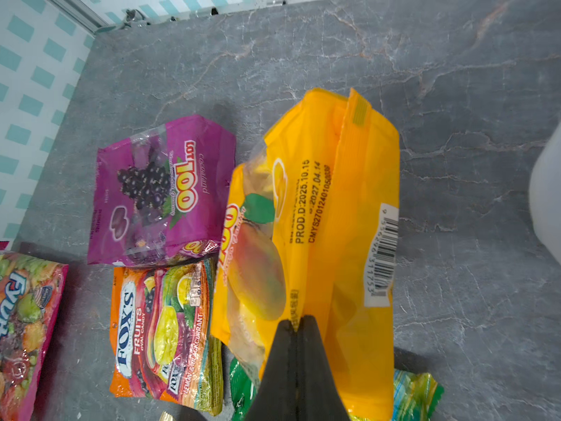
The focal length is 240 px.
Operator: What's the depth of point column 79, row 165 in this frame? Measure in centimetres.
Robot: 45.2 centimetres or so.
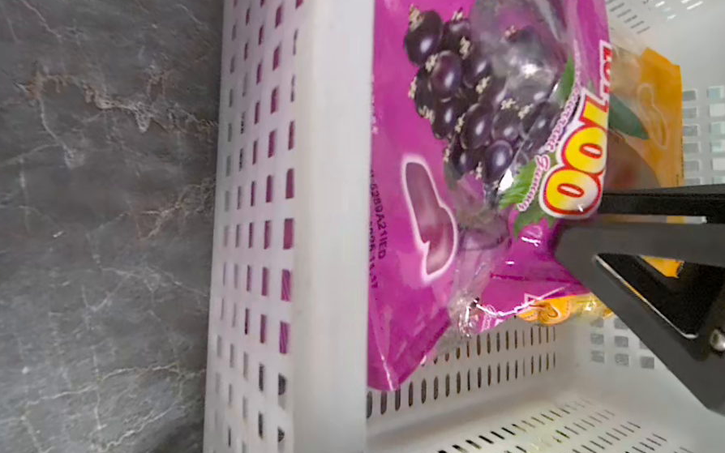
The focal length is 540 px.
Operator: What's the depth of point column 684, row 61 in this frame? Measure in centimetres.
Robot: 34.0 centimetres or so.
